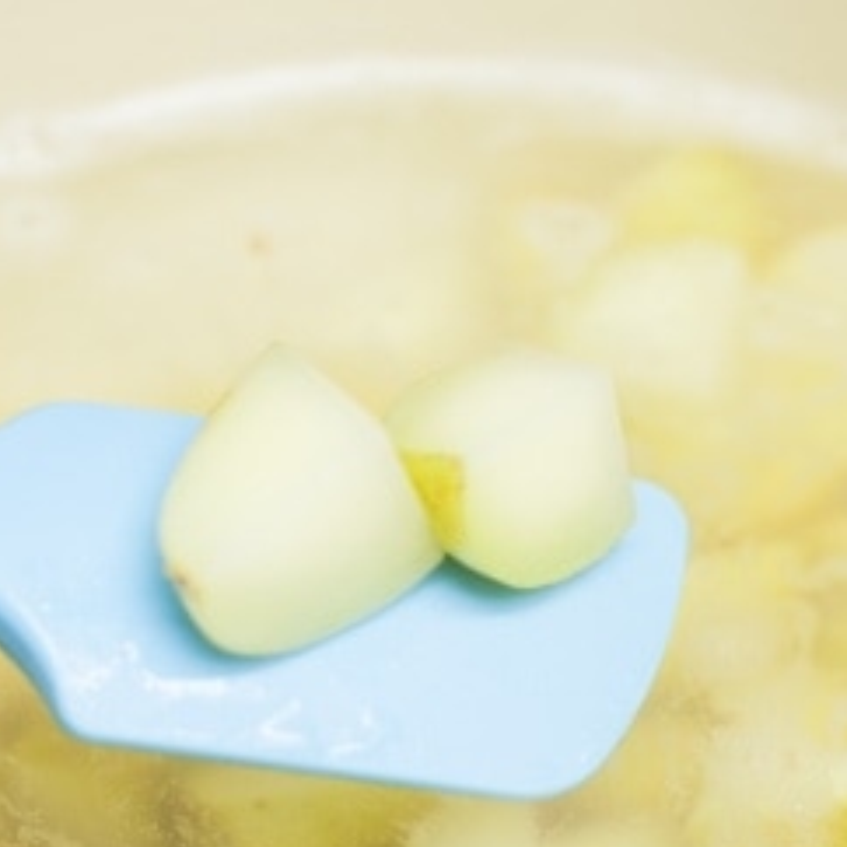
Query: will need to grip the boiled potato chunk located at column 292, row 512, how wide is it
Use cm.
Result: 3.3 cm
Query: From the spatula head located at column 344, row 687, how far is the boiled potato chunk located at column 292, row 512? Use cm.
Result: 2.5 cm
